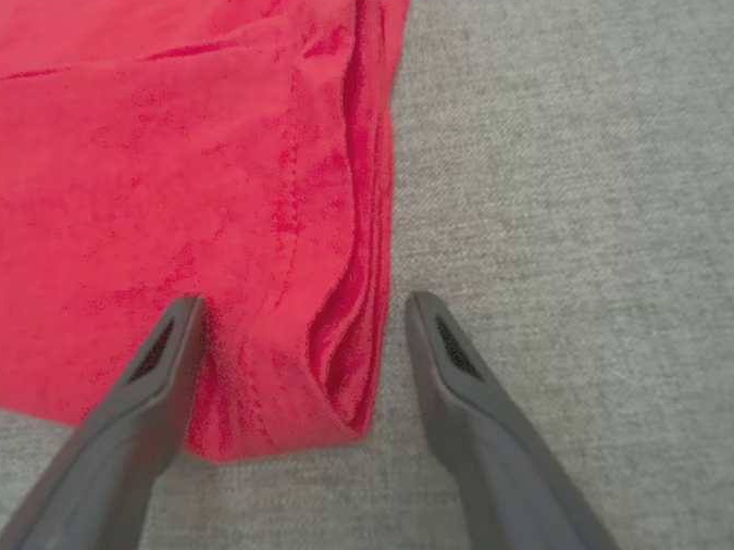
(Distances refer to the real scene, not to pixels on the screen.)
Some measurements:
Going straight from the spot at pixel x=375, y=321 to the spot at pixel x=71, y=169 covers 8.3 cm.
Comparing how far the spot at pixel x=71, y=169 and the spot at pixel x=375, y=321 are from the camera, the farther is the spot at pixel x=71, y=169.
Looking through the camera, the spot at pixel x=730, y=129 is about 11.1 cm away.
